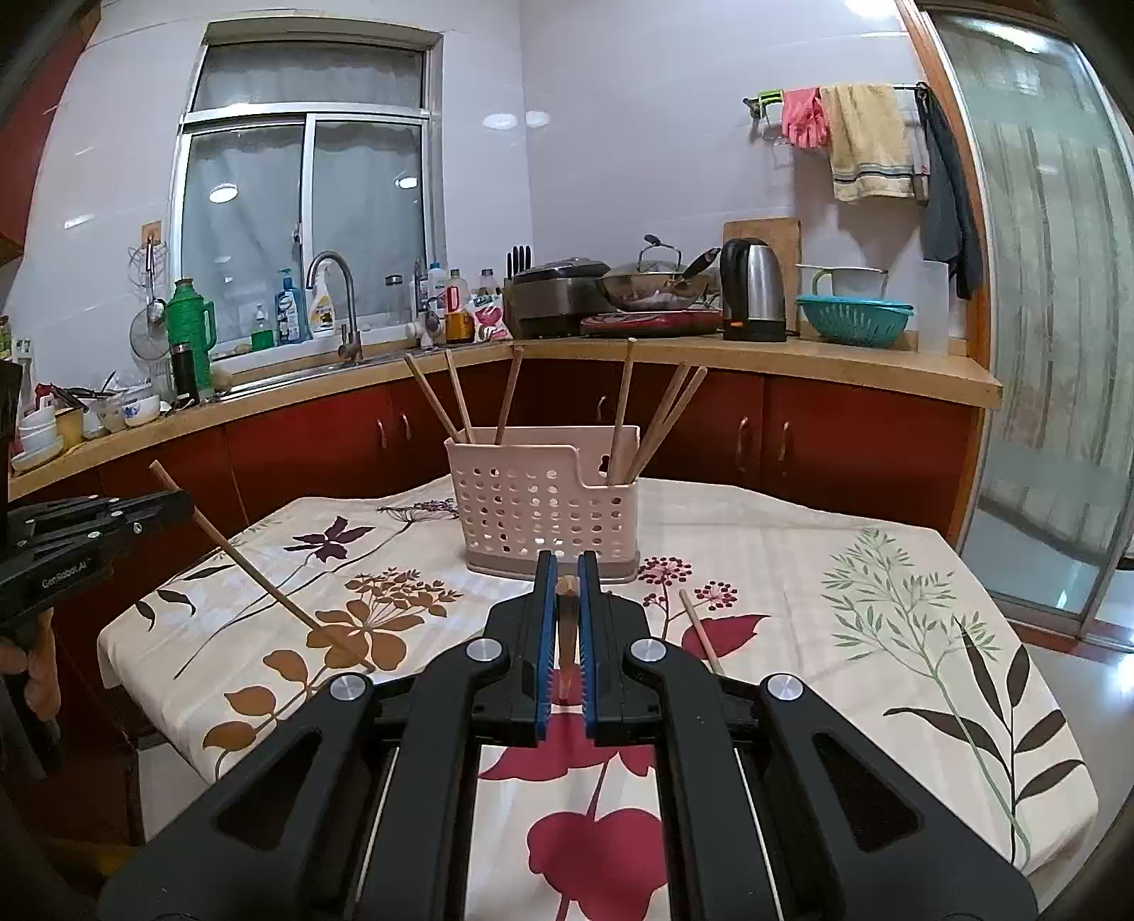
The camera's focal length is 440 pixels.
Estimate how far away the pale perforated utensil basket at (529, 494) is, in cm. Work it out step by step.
True span ~ 18.2 cm
Opposite edges: (457, 506), (635, 503)
Span in the image = sqrt((635 - 457)**2 + (506 - 503)**2) = 178 px
Depth = focal length * true span / span in the image = 440 * 18.2 / 178 = 45.0 cm
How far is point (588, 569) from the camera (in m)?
0.11
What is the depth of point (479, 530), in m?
0.45
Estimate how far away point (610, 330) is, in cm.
107.3
